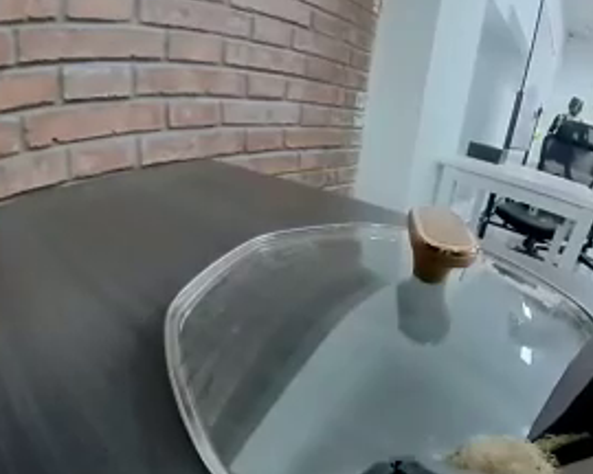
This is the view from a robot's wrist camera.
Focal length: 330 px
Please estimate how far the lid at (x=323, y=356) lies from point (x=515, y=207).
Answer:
~203.3 cm
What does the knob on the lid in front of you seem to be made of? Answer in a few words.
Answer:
Wood, by the look of it
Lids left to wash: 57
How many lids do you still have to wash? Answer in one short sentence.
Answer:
I still have 57 lids to wash.
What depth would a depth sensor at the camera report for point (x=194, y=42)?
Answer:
~60.8 cm
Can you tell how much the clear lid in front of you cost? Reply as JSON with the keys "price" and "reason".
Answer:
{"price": null, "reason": "The photo doesn't show what the lid cost."}
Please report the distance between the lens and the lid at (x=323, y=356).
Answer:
~17.7 cm
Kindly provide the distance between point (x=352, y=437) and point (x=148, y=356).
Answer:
~12.2 cm
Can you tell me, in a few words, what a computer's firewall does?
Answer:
Filters network traffic
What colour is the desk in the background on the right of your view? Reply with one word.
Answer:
White
